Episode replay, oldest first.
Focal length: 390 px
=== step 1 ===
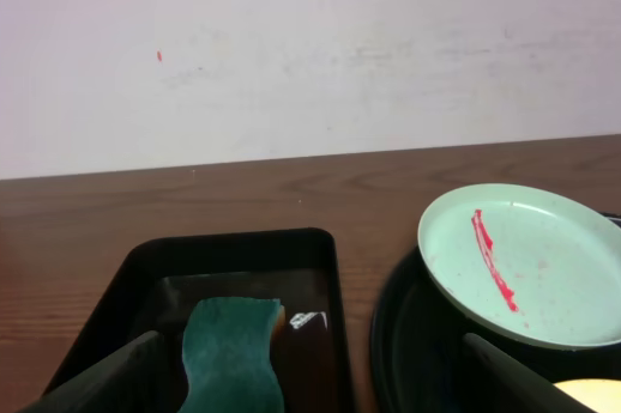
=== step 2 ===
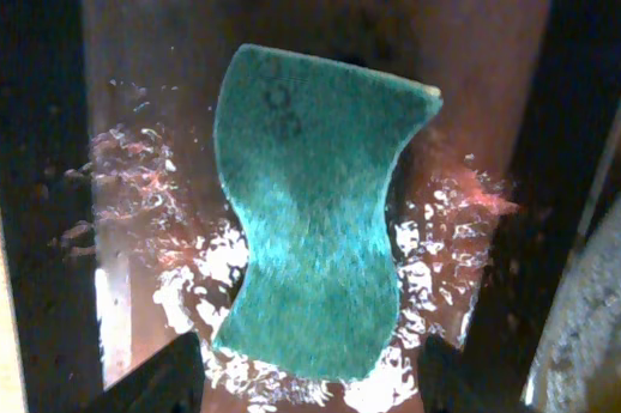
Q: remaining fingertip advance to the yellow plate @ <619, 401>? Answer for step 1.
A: The axial distance from the jaws to the yellow plate @ <619, 401> is 9 centimeters.
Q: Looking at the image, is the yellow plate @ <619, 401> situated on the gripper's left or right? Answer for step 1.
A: Relative to the end effector, the yellow plate @ <619, 401> falls on the right.
